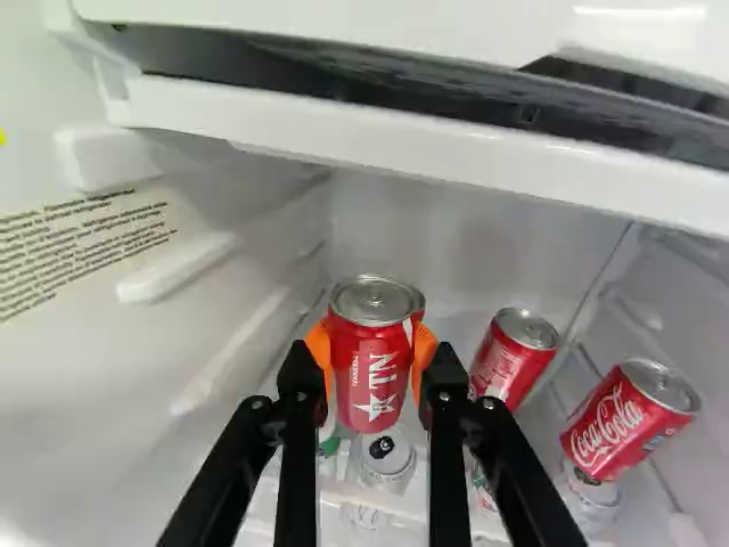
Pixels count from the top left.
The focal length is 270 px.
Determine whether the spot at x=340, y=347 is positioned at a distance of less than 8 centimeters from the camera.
no
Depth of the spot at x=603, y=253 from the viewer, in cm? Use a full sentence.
The photo places the spot at x=603, y=253 at a depth of 34.1 centimeters.
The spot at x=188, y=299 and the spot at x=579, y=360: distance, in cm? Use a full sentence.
Measured in 3D, the distance from the spot at x=188, y=299 to the spot at x=579, y=360 is 45.1 centimeters.
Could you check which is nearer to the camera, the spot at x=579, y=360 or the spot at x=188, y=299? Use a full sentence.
Looking at the spot at x=579, y=360 and the spot at x=188, y=299, what sits nearer the lens is the spot at x=188, y=299.
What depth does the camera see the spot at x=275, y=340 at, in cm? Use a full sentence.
In camera coordinates, the spot at x=275, y=340 has a depth of 28.3 centimeters.
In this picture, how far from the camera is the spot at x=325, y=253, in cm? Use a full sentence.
The camera is separated from the spot at x=325, y=253 by 40.0 centimeters.
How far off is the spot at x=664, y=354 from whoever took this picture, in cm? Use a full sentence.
The camera sees the spot at x=664, y=354 at a depth of 26.1 centimeters.
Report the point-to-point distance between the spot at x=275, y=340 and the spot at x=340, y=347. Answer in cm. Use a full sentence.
The direct distance between the spot at x=275, y=340 and the spot at x=340, y=347 works out to 13.8 centimeters.
